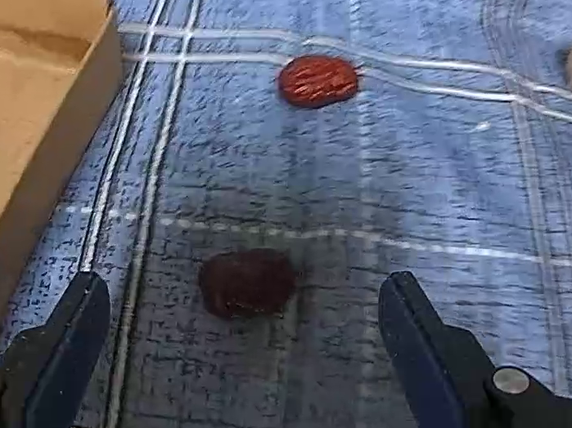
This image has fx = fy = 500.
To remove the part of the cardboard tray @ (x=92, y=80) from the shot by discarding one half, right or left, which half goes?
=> Left.
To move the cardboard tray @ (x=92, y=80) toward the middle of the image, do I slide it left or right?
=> Right.
